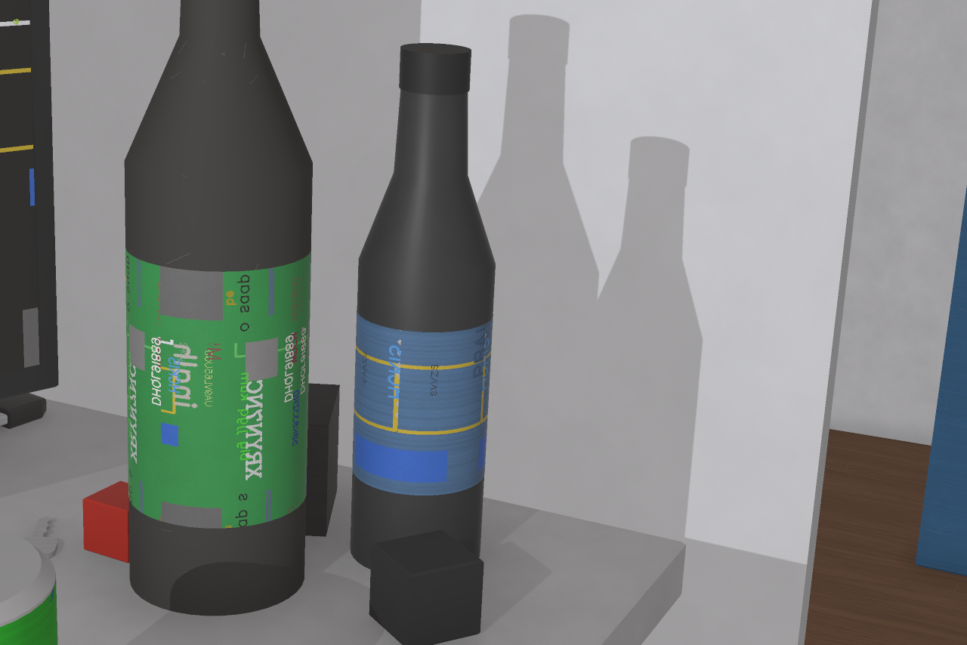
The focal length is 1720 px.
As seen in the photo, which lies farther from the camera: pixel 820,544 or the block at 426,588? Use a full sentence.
Comparing how far pixel 820,544 and the block at 426,588 are from the camera, the farther is pixel 820,544.
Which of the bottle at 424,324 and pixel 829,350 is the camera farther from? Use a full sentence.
Measured from the camera, the farther of the bottle at 424,324 and pixel 829,350 is pixel 829,350.
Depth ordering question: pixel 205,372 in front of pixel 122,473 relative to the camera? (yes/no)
Yes
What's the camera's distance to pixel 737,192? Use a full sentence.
In camera coordinates, pixel 737,192 has a depth of 101.2 cm.
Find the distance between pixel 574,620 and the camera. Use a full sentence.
The estimated depth of pixel 574,620 from the camera is 73.3 cm.
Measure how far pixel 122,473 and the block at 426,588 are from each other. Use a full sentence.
Measured point to point, pixel 122,473 and the block at 426,588 are 23.2 cm apart.
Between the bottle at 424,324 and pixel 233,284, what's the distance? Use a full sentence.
The estimated distance from pixel 233,284 to the bottle at 424,324 is 9.0 cm.
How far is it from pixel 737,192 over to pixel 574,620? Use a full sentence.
The direct distance between pixel 737,192 and pixel 574,620 works out to 36.2 cm.
